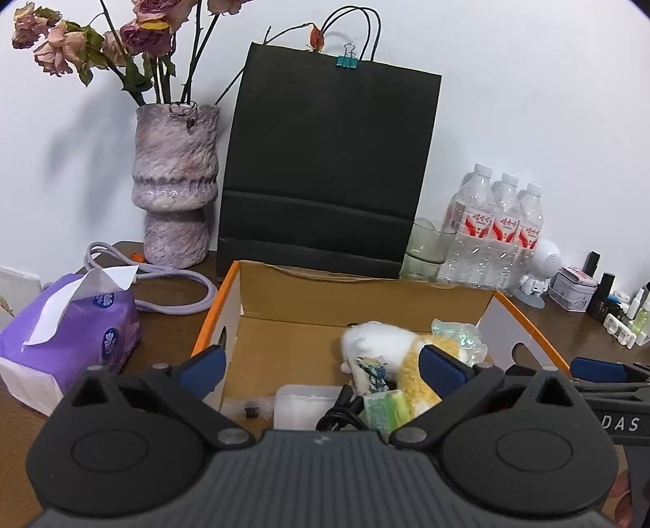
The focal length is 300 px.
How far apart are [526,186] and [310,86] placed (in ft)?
1.453

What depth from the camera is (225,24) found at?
349 millimetres

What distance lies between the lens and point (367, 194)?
1.227ft

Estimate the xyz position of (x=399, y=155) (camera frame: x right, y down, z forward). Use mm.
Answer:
(95, -147, 352)

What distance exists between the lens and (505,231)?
459 mm

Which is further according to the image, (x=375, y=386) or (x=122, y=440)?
(x=375, y=386)

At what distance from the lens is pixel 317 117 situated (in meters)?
0.340

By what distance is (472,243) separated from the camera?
1.548 ft

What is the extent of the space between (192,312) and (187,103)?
0.866 ft

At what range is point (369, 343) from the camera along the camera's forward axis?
262 mm

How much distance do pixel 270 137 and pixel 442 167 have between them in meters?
0.296

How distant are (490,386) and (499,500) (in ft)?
0.155

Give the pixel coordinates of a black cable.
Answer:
[339, 414]

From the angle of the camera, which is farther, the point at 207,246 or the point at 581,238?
the point at 581,238

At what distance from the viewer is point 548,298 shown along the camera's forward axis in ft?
1.843

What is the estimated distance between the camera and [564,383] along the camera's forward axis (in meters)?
0.069

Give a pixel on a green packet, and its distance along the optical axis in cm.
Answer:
(386, 410), 16.7 cm

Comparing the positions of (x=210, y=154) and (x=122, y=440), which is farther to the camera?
(x=210, y=154)

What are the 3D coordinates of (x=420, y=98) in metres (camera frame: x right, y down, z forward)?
(0.120, -0.218, 0.320)
